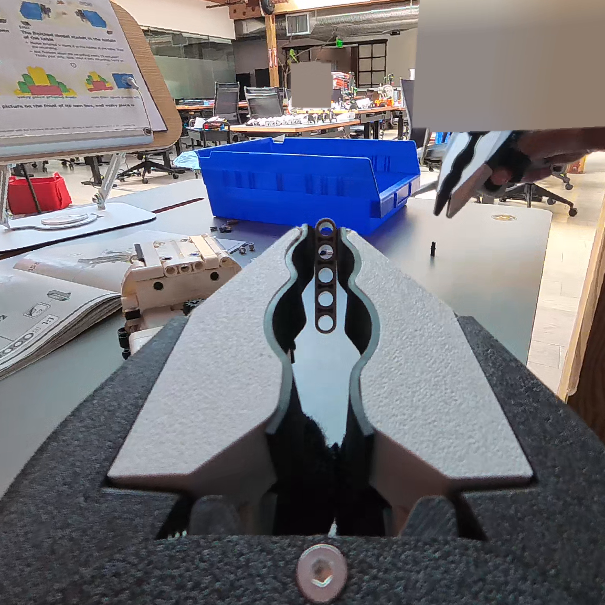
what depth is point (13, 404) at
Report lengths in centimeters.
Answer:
28.3 cm
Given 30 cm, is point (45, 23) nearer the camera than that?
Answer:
no
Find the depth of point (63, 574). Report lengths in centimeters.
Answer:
5.7 cm
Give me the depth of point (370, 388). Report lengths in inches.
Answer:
3.1 in
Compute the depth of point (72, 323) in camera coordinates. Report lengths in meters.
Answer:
0.350 m
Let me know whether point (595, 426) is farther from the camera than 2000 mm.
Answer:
no
